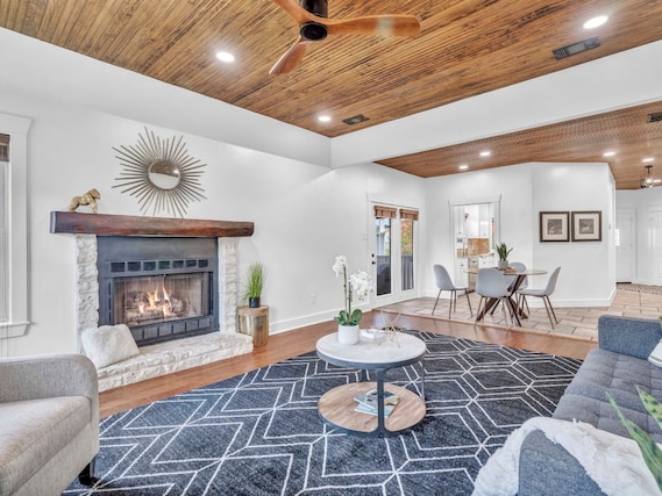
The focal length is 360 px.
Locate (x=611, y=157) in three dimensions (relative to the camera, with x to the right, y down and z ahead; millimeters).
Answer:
(4766, -1543, 6017)

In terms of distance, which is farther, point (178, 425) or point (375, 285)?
point (375, 285)

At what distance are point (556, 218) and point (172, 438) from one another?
6818 millimetres

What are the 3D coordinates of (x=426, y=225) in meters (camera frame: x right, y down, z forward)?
(2.08, -0.48, 7.81)

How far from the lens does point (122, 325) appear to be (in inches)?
133

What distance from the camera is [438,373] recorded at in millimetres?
3238

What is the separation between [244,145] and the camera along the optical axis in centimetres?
439

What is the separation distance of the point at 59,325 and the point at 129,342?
548 millimetres

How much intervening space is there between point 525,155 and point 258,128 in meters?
4.34

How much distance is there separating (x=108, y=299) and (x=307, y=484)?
8.67ft

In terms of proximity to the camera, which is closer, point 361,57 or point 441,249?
point 361,57

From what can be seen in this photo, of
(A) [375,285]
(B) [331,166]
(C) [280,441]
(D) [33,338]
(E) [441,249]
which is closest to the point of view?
(C) [280,441]

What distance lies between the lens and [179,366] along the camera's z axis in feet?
11.3

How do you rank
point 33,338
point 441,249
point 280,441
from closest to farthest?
point 280,441
point 33,338
point 441,249

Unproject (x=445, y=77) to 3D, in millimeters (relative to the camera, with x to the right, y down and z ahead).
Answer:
(1086, -1627, 3412)

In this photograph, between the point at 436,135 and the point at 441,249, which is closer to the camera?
the point at 436,135

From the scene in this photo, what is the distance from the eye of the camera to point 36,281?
302cm

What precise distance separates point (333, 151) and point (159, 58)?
270 centimetres

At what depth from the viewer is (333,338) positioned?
8.76 feet

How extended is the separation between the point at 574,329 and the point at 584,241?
2.46 metres

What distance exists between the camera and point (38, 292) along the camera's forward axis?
9.93 feet

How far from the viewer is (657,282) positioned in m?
9.06

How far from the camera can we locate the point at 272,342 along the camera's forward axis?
4361 mm
